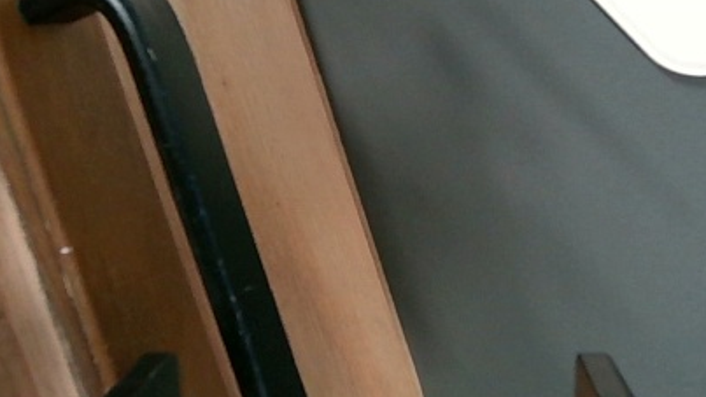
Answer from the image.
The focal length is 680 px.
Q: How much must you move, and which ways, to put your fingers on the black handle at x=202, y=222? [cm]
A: Left by 3.7 cm, then up by 3.4 cm, then back by 0.0 cm
